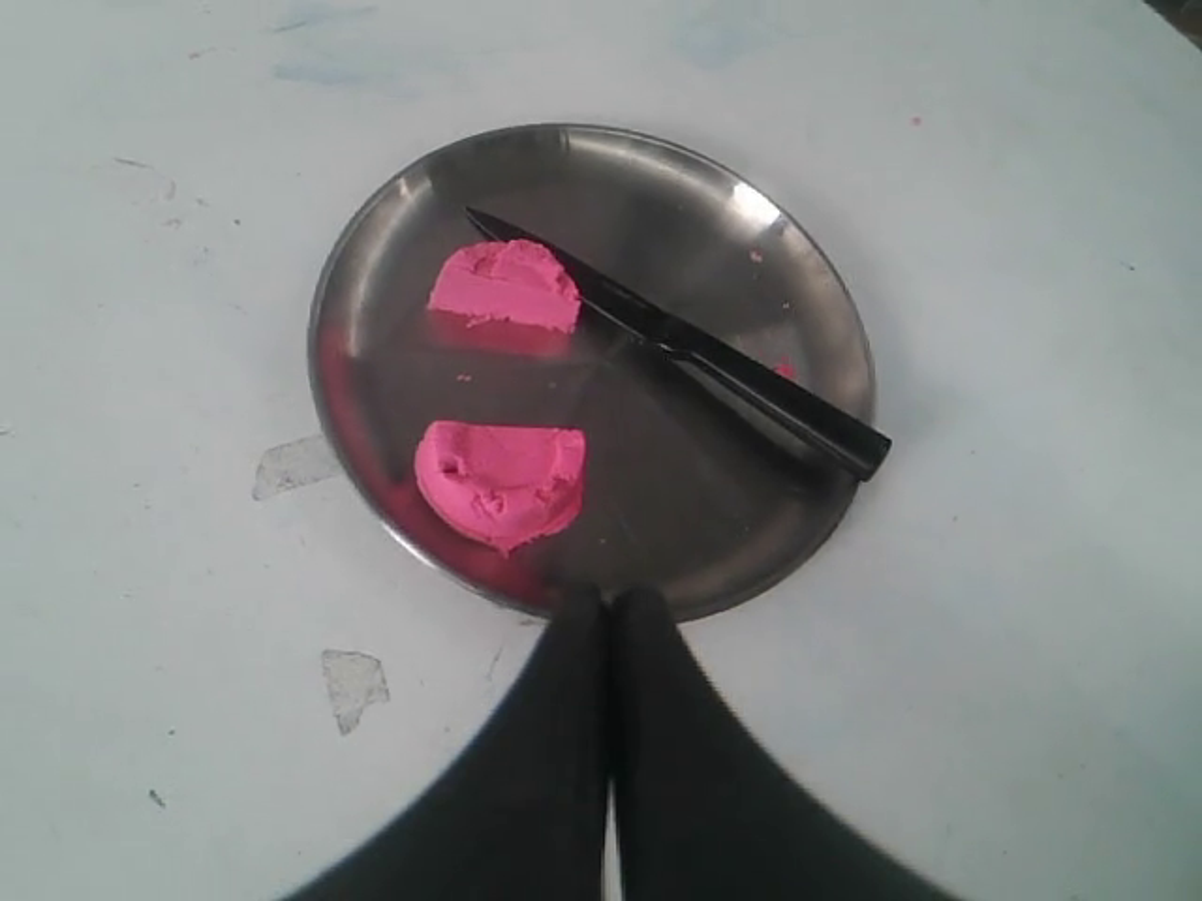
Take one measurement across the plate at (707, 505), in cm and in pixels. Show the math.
Real span ≈ 26.2 cm
Opposite edges: (311, 360), (872, 382)
Apparent span = √((872 − 311)² + (382 − 360)²) = 561 px
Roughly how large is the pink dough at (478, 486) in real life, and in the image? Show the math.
Real span ≈ 6.7 cm
Opposite edges: (417, 482), (580, 494)
Apparent span = √((580 − 417)² + (494 − 482)²) = 163 px
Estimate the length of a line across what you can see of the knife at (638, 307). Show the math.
Real span ≈ 21.7 cm
Opposite edges: (499, 217), (879, 463)
Apparent span = √((879 − 499)² + (463 − 217)²) = 453 px
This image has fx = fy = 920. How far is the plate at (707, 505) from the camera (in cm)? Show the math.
Distance from the camera = focal length × real span ÷ apparent span = 920 × 26.2 ÷ 561 = 43.0 cm
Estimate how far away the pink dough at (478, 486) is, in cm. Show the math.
Distance from the camera = focal length × real span ÷ apparent span = 920 × 6.7 ÷ 163 = 37.8 cm
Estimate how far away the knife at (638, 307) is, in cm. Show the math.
Distance from the camera = focal length × real span ÷ apparent span = 920 × 21.7 ÷ 453 = 44.1 cm
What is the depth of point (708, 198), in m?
0.486
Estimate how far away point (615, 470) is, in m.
0.411
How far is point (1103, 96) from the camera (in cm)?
61.6
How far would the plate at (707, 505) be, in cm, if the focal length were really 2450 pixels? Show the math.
Distance from the camera = focal length × real span ÷ apparent span = 2450 × 26.2 ÷ 561 = 114.4 cm
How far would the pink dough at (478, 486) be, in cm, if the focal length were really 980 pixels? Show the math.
Distance from the camera = focal length × real span ÷ apparent span = 980 × 6.7 ÷ 163 = 40.3 cm
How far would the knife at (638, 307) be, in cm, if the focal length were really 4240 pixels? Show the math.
Distance from the camera = focal length × real span ÷ apparent span = 4240 × 21.7 ÷ 453 = 203.1 cm
